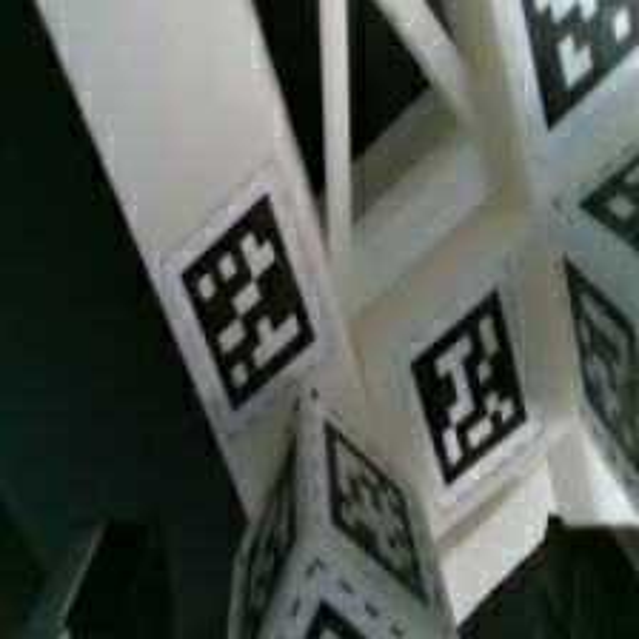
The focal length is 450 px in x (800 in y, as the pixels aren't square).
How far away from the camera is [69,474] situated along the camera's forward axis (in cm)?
20.0

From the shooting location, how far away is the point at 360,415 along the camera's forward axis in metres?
0.097

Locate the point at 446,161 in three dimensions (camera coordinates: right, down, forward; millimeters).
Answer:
(26, -19, 97)

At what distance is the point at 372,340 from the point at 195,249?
38mm

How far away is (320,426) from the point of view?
8.8 centimetres

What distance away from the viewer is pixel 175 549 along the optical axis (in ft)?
0.701

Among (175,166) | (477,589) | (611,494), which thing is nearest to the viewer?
(175,166)

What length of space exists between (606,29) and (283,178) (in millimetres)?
61

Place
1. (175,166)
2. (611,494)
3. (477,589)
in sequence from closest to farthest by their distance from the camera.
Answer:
1. (175,166)
2. (611,494)
3. (477,589)

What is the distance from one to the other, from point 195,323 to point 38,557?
0.168 meters

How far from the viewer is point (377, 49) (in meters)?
0.174

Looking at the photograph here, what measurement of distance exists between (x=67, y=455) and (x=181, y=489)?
4.9cm

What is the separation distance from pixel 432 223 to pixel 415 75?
8.9 cm

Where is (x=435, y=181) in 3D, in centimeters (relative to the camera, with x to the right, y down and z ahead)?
(2.4, -1.6, 9.6)

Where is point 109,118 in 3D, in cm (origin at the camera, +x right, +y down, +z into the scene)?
(-3.9, -2.0, 8.1)

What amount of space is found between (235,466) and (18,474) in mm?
151

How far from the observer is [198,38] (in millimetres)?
80

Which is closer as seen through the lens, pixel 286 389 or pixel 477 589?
pixel 286 389

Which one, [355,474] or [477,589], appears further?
[477,589]

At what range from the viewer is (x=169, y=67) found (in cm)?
8.0

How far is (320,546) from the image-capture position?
67 mm

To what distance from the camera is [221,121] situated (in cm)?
8.3
